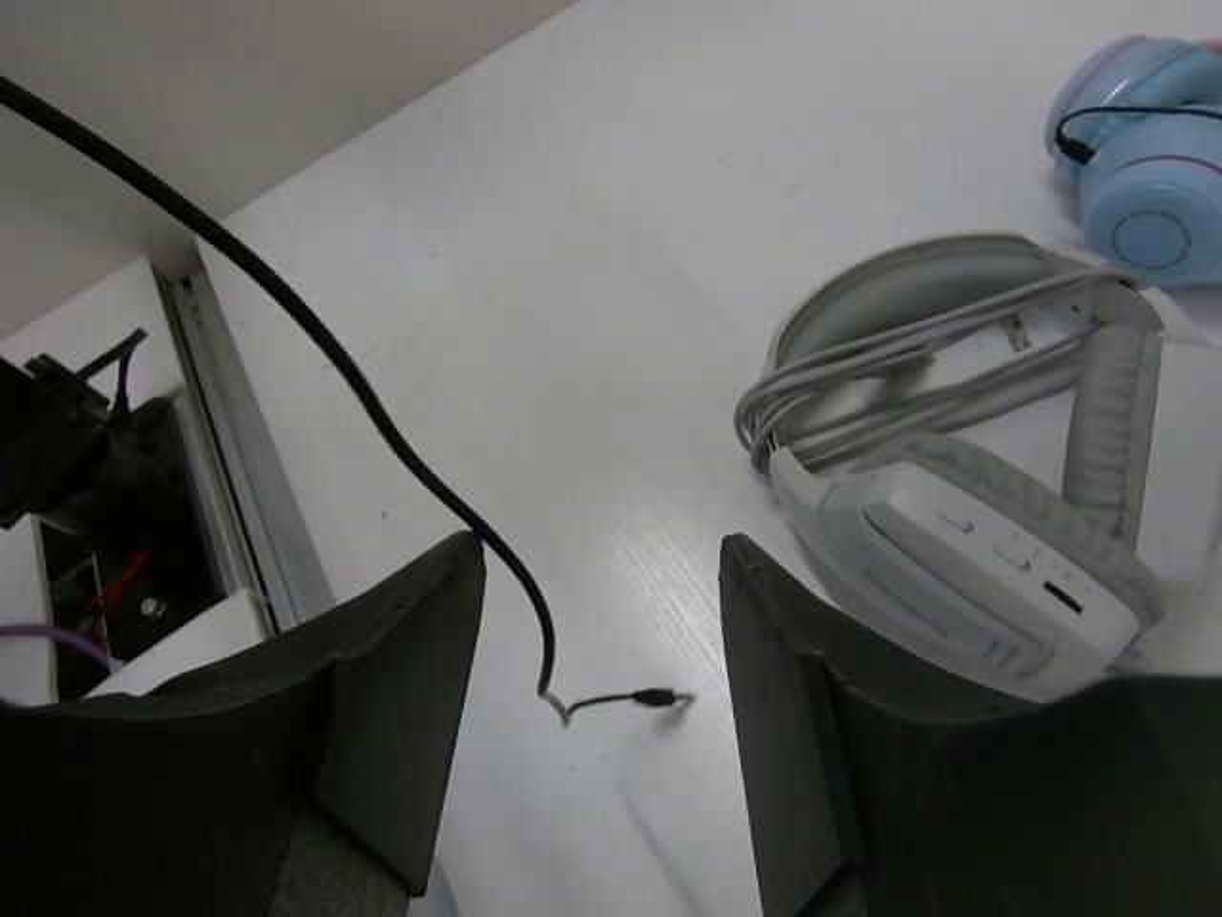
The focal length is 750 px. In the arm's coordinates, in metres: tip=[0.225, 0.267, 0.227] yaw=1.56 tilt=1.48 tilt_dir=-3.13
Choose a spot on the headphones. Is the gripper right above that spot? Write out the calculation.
Headphones: pixel (1135, 119)
Spot straight below the gripper: (744, 771)
Gap right in the image ≈ 0.223 m
Gap up in the image ≈ 0.266 m
Image right, in the arm's axes = (cos(yaw), sin(yaw)) = (cos(1.56), sin(1.56)) = (0.011, 1.000)
Image up, in the arm's axes = (-sin(yaw), cos(yaw)) = (-1.000, 0.011)
Move = gap right * image right + gap up * image up = 0.223 * (0.011, 1.000) + 0.266 * (-1.000, 0.011) = (-0.264, 0.226) m
Target = tip + move = (0.225, 0.267) + (-0.264, 0.226) = (-0.039, 0.493) m
Length of the move = sqrt((-0.264)^2 + 0.226^2) = 0.348 m
Lined up (within 0.02 m)? 0.348 >= 0.02, so no
